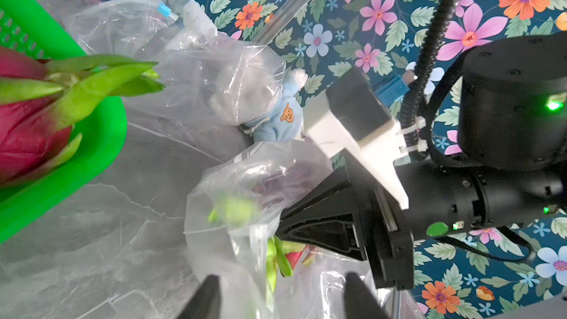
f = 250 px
Could you work out the full three-part move from my fingertips to the dragon fruit at pixel (11, 102)? Tell me briefly.
6.0 inches to the left, 1.7 inches up and 2.8 inches forward in the gripper frame.

L/R offset to the teddy bear from the tips? Tell me briefly.
0.5 inches to the left, approximately.

Along the approach direction, how far is the teddy bear past the fingertips? Tell me briefly.
Still 16.2 inches.

